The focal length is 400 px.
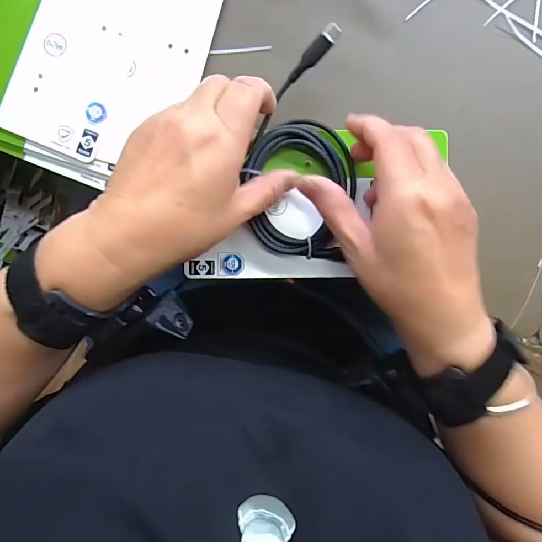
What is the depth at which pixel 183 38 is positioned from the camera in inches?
10.36

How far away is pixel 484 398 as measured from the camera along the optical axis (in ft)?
0.730

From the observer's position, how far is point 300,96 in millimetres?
294

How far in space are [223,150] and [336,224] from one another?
77mm

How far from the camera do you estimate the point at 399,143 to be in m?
0.217

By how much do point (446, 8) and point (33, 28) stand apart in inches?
10.83

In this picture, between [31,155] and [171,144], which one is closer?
[171,144]

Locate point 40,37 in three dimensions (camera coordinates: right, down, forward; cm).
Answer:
(-14.8, -15.0, 25.8)

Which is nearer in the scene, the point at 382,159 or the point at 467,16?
the point at 382,159

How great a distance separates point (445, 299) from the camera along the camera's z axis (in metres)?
0.211

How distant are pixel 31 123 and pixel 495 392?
33.0 centimetres

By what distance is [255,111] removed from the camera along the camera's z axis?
21.9cm

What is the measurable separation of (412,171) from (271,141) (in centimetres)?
9.5

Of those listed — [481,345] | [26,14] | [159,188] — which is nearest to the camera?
[159,188]

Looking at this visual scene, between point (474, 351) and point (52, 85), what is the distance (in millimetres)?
306

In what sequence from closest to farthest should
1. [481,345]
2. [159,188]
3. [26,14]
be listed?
[159,188]
[481,345]
[26,14]

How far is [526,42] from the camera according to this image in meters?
0.271

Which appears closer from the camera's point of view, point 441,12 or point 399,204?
point 399,204

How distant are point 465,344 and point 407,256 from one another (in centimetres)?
6.0

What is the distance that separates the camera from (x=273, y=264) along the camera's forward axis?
272 millimetres

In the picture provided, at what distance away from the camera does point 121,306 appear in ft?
0.758

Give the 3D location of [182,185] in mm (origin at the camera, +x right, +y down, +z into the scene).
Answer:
(-44, -43, 201)

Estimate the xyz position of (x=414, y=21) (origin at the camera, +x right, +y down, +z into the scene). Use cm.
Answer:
(10.0, -17.4, 27.9)
